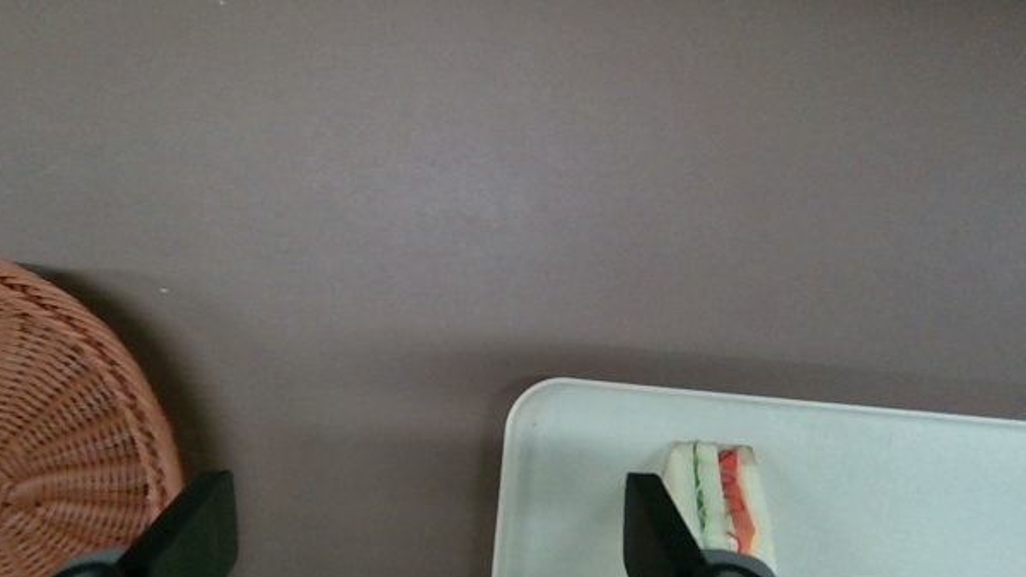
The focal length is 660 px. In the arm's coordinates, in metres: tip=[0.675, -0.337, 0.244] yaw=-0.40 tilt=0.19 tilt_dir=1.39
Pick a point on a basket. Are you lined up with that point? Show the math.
Basket: at (57, 465)
Where the gripper would land: (479, 363)
Offset right in the picture: about -0.254 m
Offset up in the picture: about -0.059 m
Picture right, in the arm's axes = (cos(yaw), sin(yaw)) = (cos(-0.40), sin(-0.40)) = (0.921, -0.389)
Picture up, in the arm's axes = (-sin(yaw), cos(yaw)) = (0.389, 0.921)
Move = offset right * picture right + offset up * picture up = -0.254 * (0.921, -0.389) + (-0.059) * (0.389, 0.921) = (-0.257, 0.044) m
Goal = tip + move = (0.675, -0.337) + (-0.257, 0.044) = (0.418, -0.293) m
Distance to move = sqrt((-0.257)^2 + 0.044^2) = 0.261 m
Lined up (within 0.02 m)? 0.261 >= 0.02, so no
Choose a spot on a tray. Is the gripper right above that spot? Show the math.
Tray: at (902, 502)
Where the gripper would land: (479, 363)
Offset right in the picture: about 0.252 m
Offset up in the picture: about -0.085 m
Picture right, in the arm's axes = (cos(yaw), sin(yaw)) = (cos(-0.40), sin(-0.40)) = (0.921, -0.389)
Picture up, in the arm's axes = (-sin(yaw), cos(yaw)) = (0.389, 0.921)
Move = offset right * picture right + offset up * picture up = 0.252 * (0.921, -0.389) + (-0.085) * (0.389, 0.921) = (0.199, -0.176) m
Goal = tip + move = (0.675, -0.337) + (0.199, -0.176) = (0.874, -0.513) m
Distance to move = sqrt(0.199^2 + (-0.176)^2) = 0.266 m
Lined up (within 0.02 m)? 0.266 >= 0.02, so no
